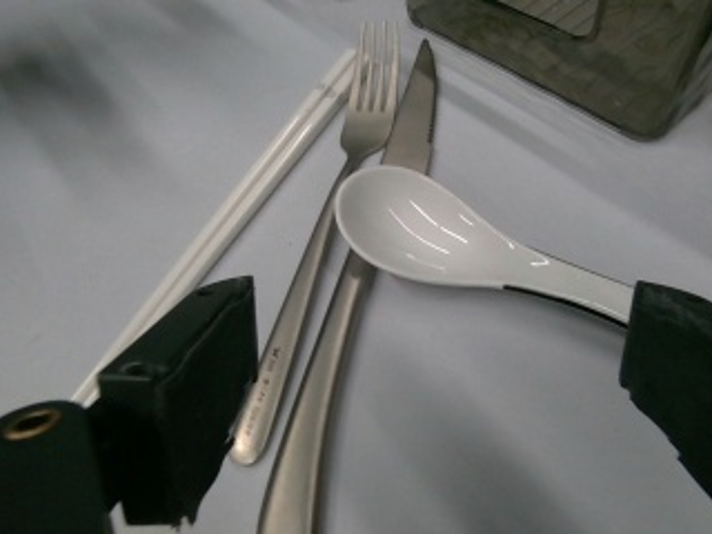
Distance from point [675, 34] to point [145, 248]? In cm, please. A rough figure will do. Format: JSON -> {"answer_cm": 22}
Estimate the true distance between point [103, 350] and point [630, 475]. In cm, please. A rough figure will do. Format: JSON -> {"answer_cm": 19}
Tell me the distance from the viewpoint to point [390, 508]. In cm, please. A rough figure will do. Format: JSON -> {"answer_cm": 14}
